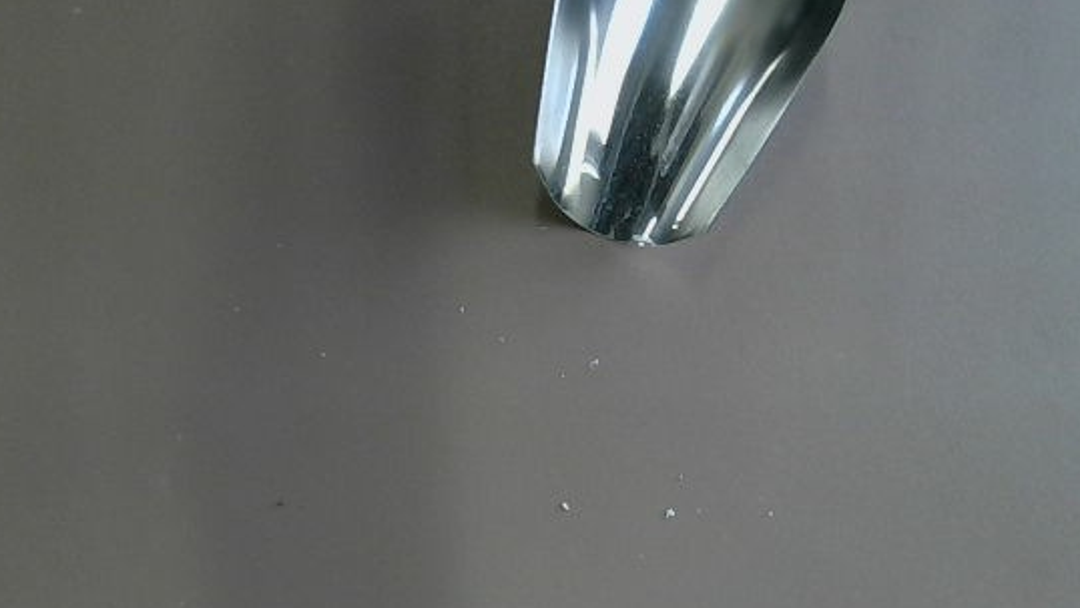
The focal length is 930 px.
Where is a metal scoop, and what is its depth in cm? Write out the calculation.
Pixel: (695, 47)
Edges: (551, 23), (807, 66)
Span in pixels = √((807 - 551)² + (66 - 23)²) = 260 px
Real span ≈ 9.1 cm
Distance from the camera = focal length × real span / span in pixels = 930 × 9.1 / 260 = 32.5 cm
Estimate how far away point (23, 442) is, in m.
0.345
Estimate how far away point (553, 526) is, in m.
0.350
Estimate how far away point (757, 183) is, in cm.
35.2
